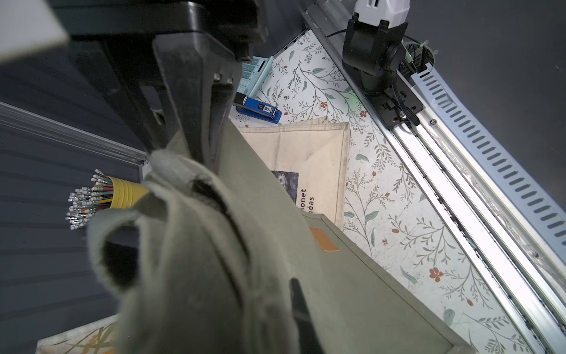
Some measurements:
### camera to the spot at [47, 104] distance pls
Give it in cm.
50.3 cm.

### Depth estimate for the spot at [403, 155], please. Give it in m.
0.378 m.

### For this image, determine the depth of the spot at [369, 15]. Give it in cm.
28.0 cm.

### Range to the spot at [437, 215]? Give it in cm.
33.4 cm.

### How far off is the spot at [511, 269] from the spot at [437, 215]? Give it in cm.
10.7 cm.

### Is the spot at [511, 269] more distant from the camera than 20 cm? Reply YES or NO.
YES.

